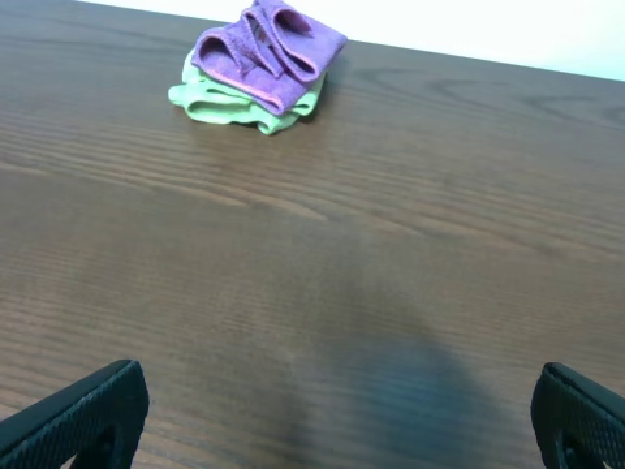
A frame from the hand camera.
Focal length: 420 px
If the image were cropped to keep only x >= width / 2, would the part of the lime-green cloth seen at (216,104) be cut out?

Yes

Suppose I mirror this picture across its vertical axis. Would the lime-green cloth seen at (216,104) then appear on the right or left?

Right

